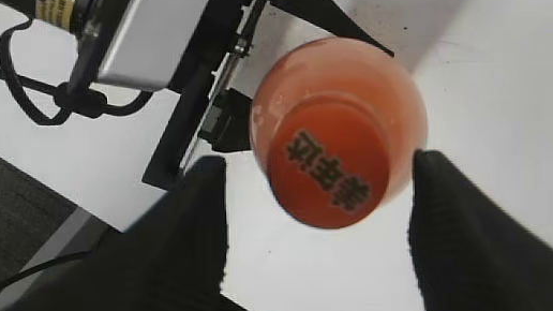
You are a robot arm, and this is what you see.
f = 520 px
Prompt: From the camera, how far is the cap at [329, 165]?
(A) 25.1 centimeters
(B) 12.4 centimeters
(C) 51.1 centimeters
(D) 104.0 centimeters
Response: B

